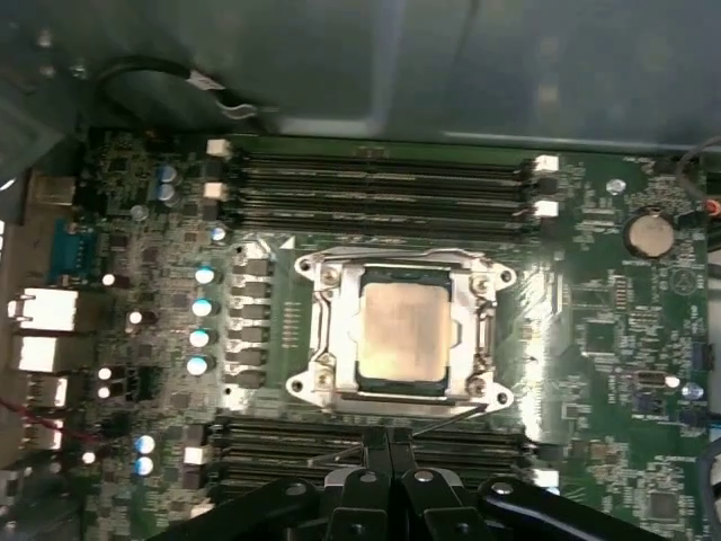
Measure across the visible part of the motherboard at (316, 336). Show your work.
Physical size ≈ 28.5 cm
Endpoints: (97, 336), (705, 336)
Size in the image = 705 - 97 = 608 px
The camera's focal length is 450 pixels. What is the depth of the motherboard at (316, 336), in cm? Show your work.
Distance = focal length × physical size / size in the image = 450 × 28.5 / 608 = 21.1 cm
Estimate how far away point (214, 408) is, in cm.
20.5
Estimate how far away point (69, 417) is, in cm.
19.7
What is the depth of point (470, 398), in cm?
20.0
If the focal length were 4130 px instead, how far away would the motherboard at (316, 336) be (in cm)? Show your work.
Distance = focal length × physical size / size in the image = 4130 × 28.5 / 608 = 193.6 cm
